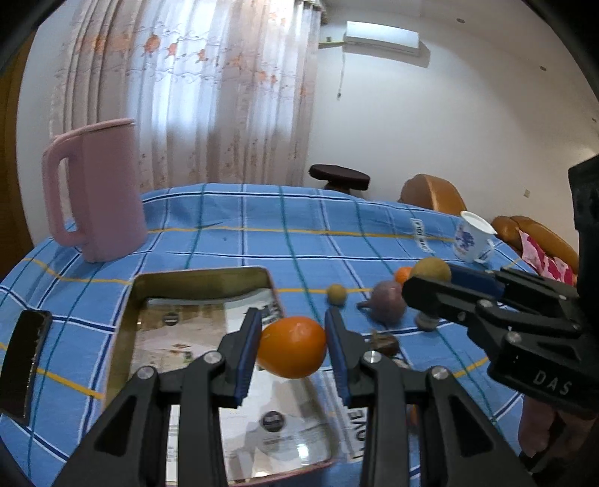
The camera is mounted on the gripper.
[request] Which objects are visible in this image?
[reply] A pink jug, a metal tray, an orange fruit, a black phone-like object, a white and blue mug, several small round items, a blue striped cloth, a dark stool, brown seating, curtains and an air conditioner are visible.
[request] Given 0.063 m, is the orange fruit located at [291, 346] nearer the camera than that?
[reply] No.
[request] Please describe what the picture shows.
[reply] A gripper holds an orange round fruit above a rectangular metal tray on a table covered with a blue striped cloth, with a pink jug, a mug and several small round items nearby.
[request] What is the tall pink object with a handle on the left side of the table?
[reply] A pink jug.
